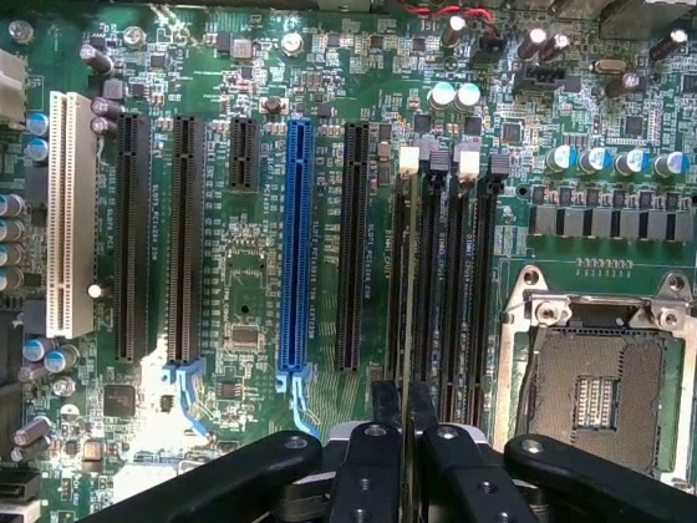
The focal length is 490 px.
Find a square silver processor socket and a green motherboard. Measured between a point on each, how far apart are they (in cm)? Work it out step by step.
Square silver processor socket: pixel (596, 392), depth ≈ 18.5 cm
Green motherboard: pixel (336, 81), depth ≈ 18.0 cm
Difference across the image ≈ 15.2 cm
Depth difference = 18.5 - 18.0 = 0.5 cm
Distance = √(difference across the image² + depth difference²) = √(15.2² + 0.5²) = 15.2 cm
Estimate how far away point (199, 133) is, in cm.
17.5
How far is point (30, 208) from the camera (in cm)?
17.9
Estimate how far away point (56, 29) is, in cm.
17.7
